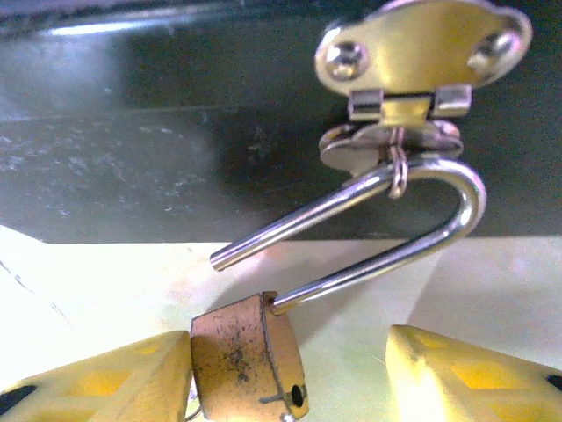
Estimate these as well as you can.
Question: Please tell me the depth of pixel (471, 273) as seen from the camera.
(A) 19.7 cm
(B) 10.3 cm
Answer: (B) 10.3 cm

Question: Which one's further back, pixel (515, 95) or the brass padlock at pixel (241, 365)?
(A) the brass padlock at pixel (241, 365)
(B) pixel (515, 95)
Answer: (A) the brass padlock at pixel (241, 365)

Question: Give the depth of pixel (205, 364) relative to the camera.
(A) 5.0 cm
(B) 8.8 cm
Answer: (B) 8.8 cm

Question: Depth estimate for pixel (341, 333), please.
(A) 2.6 cm
(B) 1.4 cm
(C) 10.1 cm
(D) 5.2 cm
Answer: (C) 10.1 cm

Question: Measure the brass padlock at pixel (241, 365) to pixel (497, 374), straight line.
(A) 5.6 cm
(B) 2.7 cm
Answer: (A) 5.6 cm

Question: How far is pixel (354, 197) from me, looking through this camera?
(A) 6.7 cm
(B) 14.2 cm
(C) 29.8 cm
(D) 3.2 cm
Answer: (A) 6.7 cm

Question: Depth reading at pixel (497, 374)?
(A) 3.8 cm
(B) 6.8 cm
Answer: (B) 6.8 cm

